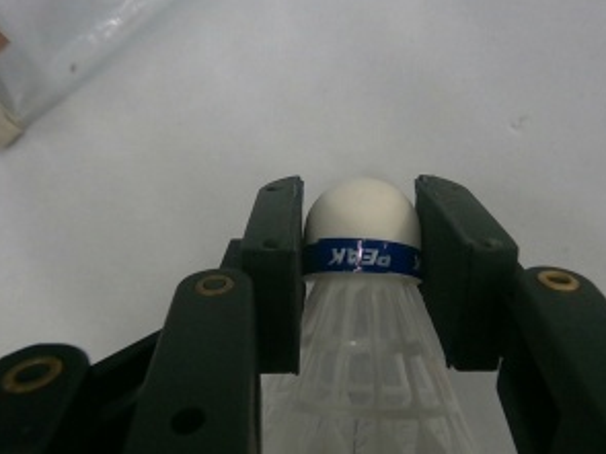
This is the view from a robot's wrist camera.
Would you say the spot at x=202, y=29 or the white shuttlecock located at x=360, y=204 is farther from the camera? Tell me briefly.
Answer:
The spot at x=202, y=29, by depth.
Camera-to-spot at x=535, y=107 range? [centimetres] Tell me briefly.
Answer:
It's roughly 11.6 centimetres from the lens.
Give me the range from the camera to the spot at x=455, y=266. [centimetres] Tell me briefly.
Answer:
Roughly 8.2 centimetres from the viewpoint.
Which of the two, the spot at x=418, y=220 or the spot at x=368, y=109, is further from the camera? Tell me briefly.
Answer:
That's the spot at x=368, y=109.
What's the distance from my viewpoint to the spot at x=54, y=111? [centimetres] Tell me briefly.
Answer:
About 14.6 centimetres from the camera.
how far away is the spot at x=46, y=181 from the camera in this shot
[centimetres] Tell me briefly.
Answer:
Close to 14.4 centimetres.
